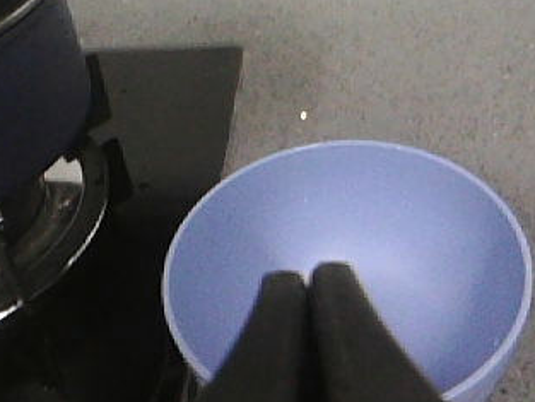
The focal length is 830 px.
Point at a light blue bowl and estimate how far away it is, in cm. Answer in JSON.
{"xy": [435, 247], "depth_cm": 40.0}
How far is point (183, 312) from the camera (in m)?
0.35
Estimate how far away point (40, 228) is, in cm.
45.6
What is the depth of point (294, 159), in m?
0.41
